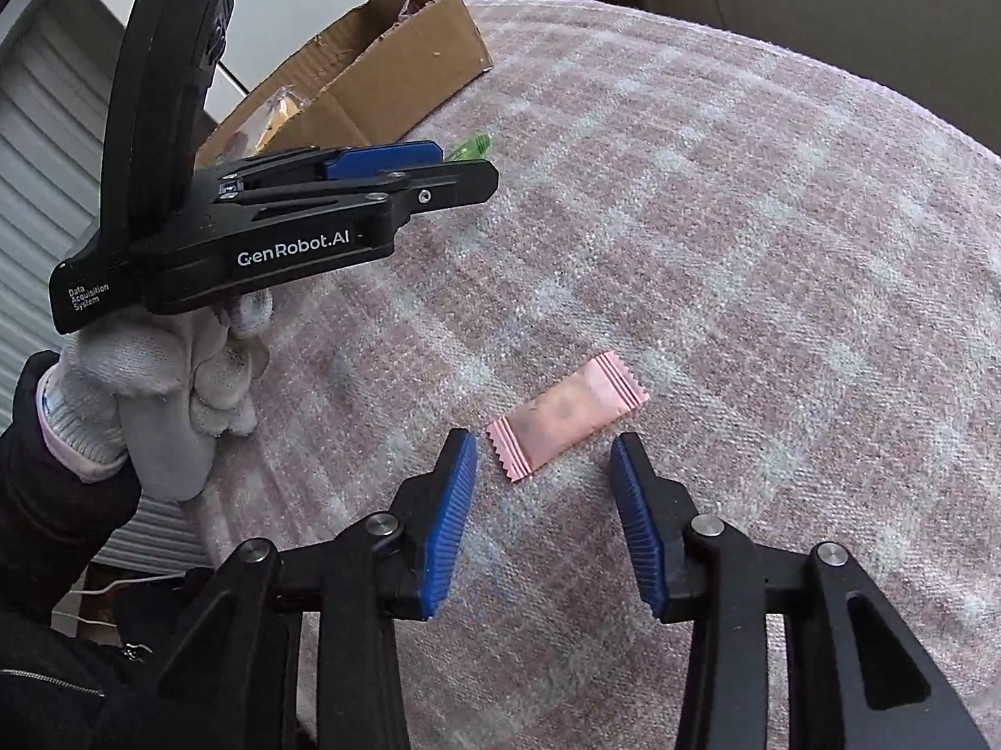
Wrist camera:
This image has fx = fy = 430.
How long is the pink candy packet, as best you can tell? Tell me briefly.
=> Maybe 50 mm.
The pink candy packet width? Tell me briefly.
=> 20 mm wide.
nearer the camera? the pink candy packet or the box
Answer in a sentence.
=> That's the pink candy packet.
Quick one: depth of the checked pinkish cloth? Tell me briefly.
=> Somewhere near 115 mm.
